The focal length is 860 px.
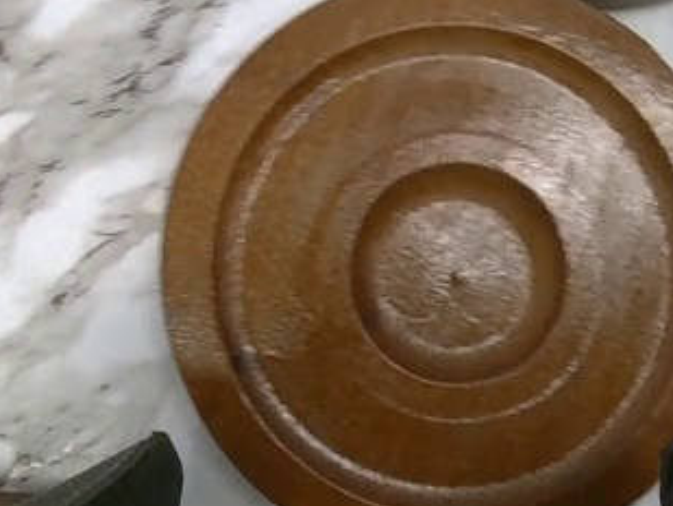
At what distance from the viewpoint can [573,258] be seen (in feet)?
0.522

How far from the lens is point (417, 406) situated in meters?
0.156

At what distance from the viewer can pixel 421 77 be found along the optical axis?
0.161 metres

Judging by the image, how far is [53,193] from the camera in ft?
0.554

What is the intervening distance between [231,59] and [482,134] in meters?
0.049

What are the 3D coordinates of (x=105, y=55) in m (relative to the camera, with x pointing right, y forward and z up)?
(-0.042, 0.171, 0.036)

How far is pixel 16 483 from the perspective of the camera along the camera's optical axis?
16.5 centimetres

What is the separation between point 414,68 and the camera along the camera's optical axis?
0.161 m

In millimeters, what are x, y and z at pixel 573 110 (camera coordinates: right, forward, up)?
(45, 161, 27)

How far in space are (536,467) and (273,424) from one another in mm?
50

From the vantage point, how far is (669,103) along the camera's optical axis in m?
0.159

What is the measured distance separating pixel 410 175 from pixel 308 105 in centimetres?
2.2

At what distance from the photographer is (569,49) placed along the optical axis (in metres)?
0.160

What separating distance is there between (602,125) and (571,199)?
0.015 metres

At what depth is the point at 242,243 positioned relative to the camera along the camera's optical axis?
6.25 inches

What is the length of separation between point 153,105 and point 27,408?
6.1 cm

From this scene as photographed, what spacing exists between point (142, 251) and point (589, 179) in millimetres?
86

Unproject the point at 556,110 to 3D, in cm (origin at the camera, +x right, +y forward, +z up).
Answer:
(4.2, 16.1, 2.7)
